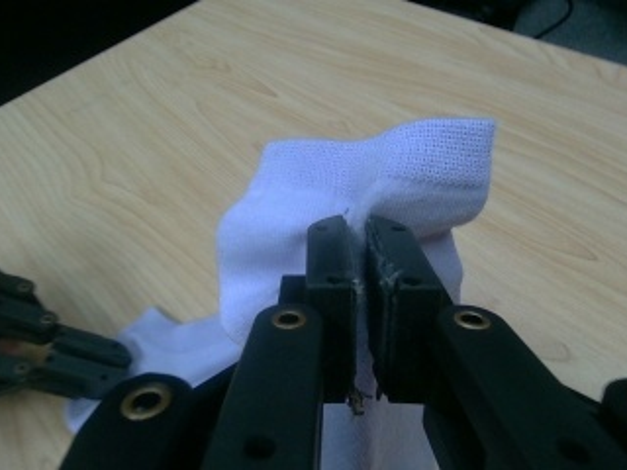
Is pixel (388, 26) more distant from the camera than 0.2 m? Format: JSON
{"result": true}

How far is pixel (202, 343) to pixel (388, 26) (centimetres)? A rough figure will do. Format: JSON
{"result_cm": 36}

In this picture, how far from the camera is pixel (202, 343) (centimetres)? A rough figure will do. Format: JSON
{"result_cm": 23}

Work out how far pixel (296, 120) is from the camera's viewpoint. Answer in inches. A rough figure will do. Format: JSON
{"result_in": 14}

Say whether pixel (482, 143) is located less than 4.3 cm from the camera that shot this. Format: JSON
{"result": false}

